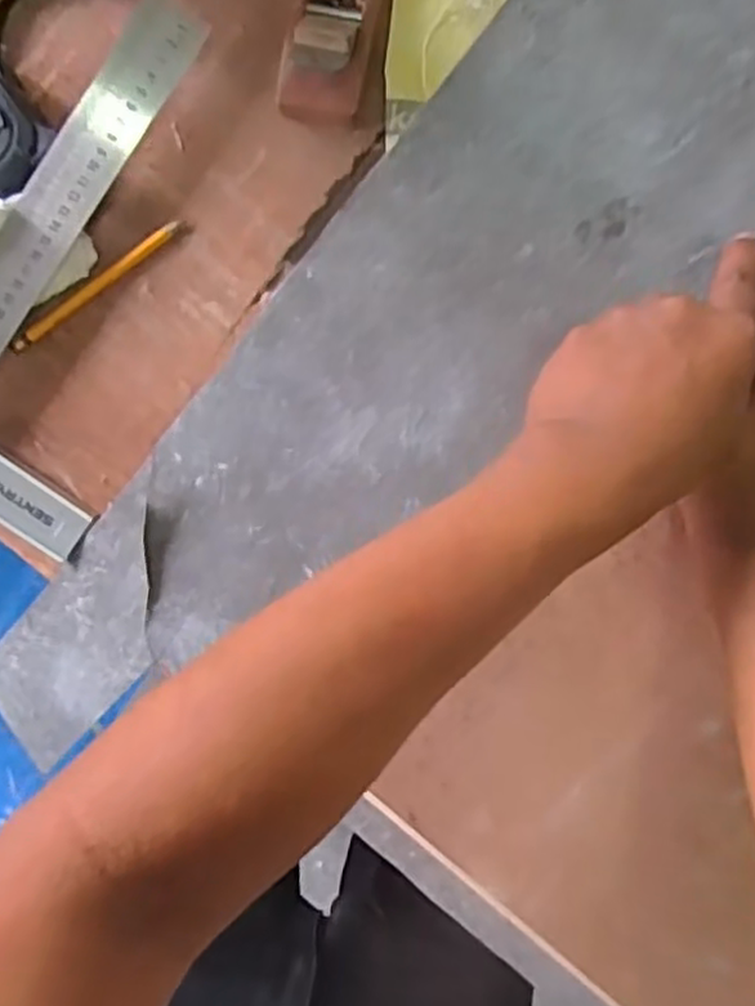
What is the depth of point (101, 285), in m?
0.487
